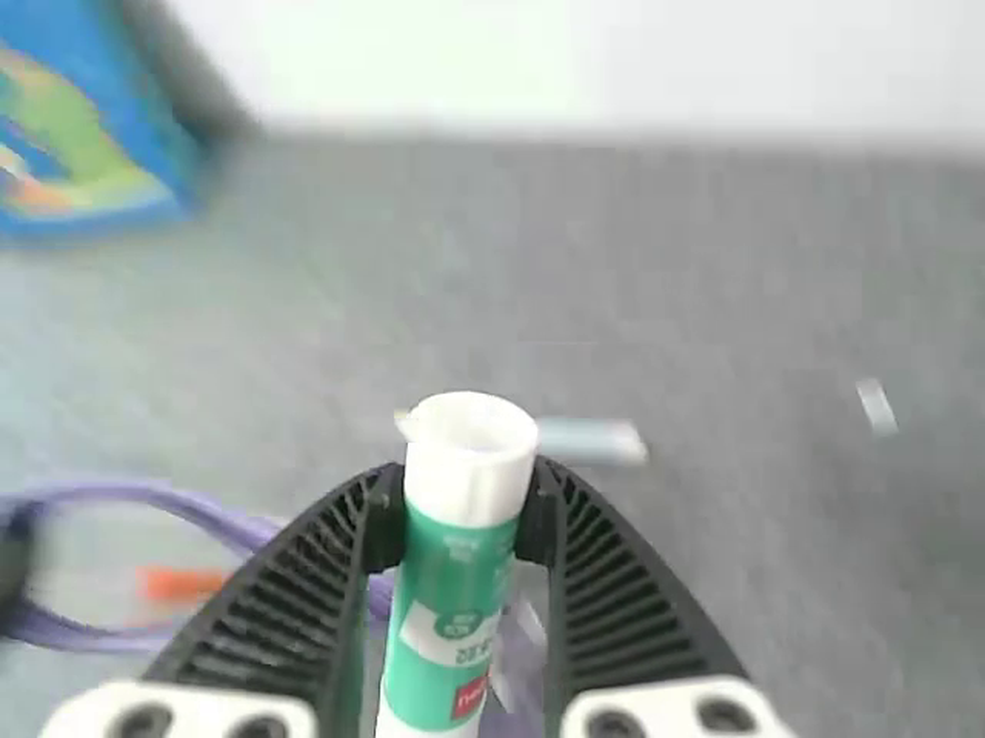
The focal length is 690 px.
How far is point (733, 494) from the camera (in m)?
0.37
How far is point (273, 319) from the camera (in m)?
0.52
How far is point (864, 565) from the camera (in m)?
0.34
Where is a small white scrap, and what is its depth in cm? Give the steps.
Pixel: (876, 403)
Opposite edges: (865, 379), (887, 433)
Size in the image = √((887 − 865)² + (433 − 379)²) = 58 px
Real size ≈ 3.2 cm
Depth = focal length × real size / size in the image = 690 × 3.2 / 58 = 38.1 cm
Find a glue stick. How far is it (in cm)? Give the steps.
Pixel: (454, 571)
Opposite edges: (401, 563), (511, 571)
Size in the image = √((511 − 401)² + (571 − 563)²) = 110 px
Real size ≈ 2.1 cm
Depth = focal length × real size / size in the image = 690 × 2.1 / 110 = 13.2 cm
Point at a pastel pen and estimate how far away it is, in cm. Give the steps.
Pixel: (585, 440)
Opposite edges: (591, 464), (593, 418)
Size in the image = √((593 − 591)² + (464 − 418)²) = 46 px
Real size ≈ 2.8 cm
Depth = focal length × real size / size in the image = 690 × 2.8 / 46 = 42.0 cm
